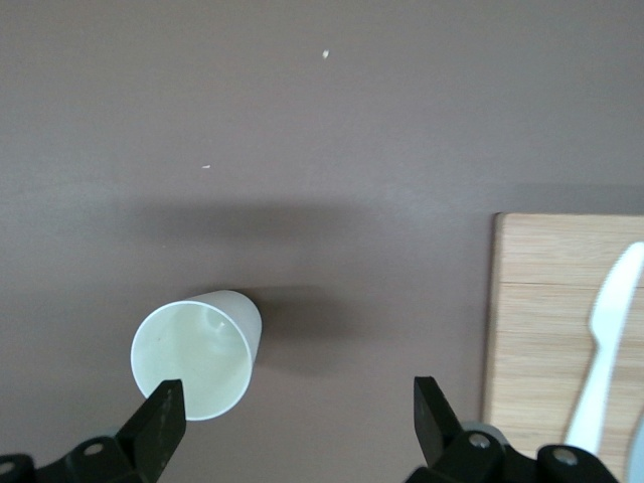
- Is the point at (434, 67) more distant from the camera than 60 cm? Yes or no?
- No.
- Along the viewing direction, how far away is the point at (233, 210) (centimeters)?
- The camera is 30.8 cm from the point at (233, 210).
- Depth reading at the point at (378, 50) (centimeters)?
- Approximately 29.3 cm.
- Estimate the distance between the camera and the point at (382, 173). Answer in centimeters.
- Its depth is about 30.0 cm.
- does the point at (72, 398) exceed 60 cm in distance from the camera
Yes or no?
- No.
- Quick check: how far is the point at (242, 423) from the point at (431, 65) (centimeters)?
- Roughly 32.1 cm in a straight line.
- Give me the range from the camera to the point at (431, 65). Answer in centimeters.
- The camera is 29.2 cm from the point at (431, 65).
